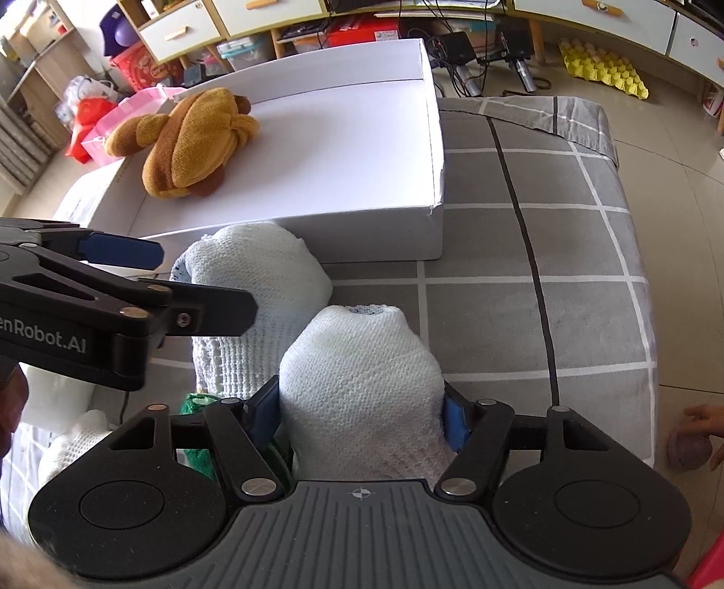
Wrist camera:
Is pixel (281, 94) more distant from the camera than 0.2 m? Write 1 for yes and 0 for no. 1
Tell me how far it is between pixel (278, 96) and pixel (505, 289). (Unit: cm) 28.8 cm
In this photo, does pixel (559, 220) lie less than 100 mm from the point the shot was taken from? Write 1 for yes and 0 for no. 0
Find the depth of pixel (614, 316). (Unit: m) 0.144 m
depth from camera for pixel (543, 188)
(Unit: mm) 184 mm
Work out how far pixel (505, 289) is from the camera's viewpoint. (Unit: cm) 16.2 cm
